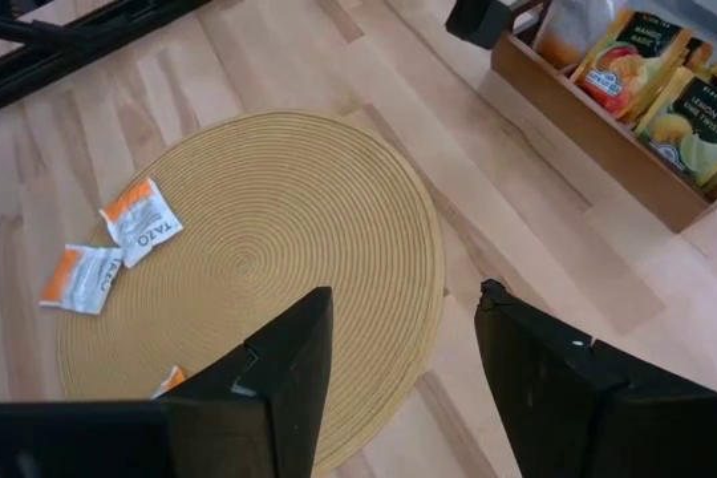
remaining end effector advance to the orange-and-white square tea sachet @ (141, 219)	317 millimetres
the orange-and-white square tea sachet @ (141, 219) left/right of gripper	left
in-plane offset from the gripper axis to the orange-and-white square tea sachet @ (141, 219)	left by 244 millimetres, down by 82 millimetres
